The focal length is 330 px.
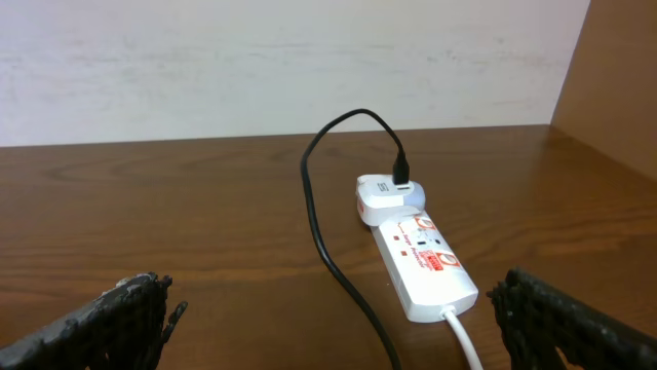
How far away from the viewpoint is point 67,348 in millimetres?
61

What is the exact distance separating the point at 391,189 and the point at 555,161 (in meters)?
0.332

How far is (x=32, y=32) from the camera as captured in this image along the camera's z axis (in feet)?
1.563

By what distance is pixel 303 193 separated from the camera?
0.441 m

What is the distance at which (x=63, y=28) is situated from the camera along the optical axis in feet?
1.569

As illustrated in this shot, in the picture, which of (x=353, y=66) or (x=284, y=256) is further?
(x=353, y=66)

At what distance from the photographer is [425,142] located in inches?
23.06

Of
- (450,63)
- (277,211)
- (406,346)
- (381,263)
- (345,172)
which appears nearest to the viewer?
(406,346)

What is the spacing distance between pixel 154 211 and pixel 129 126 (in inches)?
9.28

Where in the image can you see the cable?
(323, 252)

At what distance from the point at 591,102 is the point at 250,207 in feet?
1.982

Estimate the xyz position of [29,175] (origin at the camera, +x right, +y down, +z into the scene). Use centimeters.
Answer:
(-43.2, -1.2, 48.1)

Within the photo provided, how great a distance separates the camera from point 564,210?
1.349ft

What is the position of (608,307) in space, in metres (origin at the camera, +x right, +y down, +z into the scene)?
(0.245, 0.108, 0.286)

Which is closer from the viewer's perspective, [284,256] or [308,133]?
[284,256]

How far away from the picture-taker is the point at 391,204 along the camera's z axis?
0.354 meters

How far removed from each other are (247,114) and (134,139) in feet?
0.653

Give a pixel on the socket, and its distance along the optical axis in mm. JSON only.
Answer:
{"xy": [426, 261], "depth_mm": 297}

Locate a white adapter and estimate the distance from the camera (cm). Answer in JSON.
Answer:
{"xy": [385, 195], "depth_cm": 36.1}

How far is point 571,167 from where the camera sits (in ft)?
1.661
